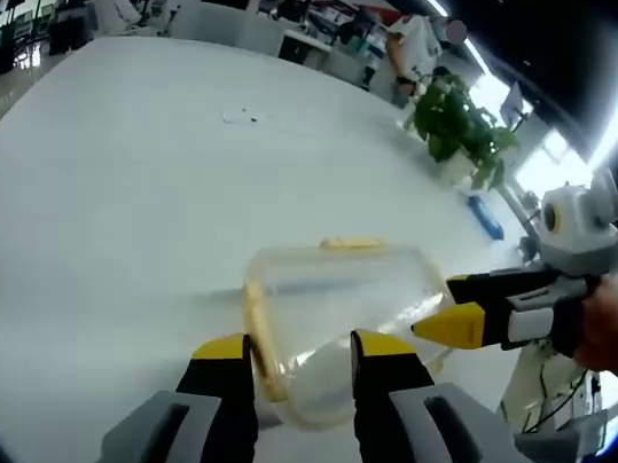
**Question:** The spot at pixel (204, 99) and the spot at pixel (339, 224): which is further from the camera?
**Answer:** the spot at pixel (204, 99)

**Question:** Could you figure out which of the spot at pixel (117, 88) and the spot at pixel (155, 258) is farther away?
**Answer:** the spot at pixel (117, 88)

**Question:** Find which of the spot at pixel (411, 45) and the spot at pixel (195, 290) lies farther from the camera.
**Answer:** the spot at pixel (411, 45)

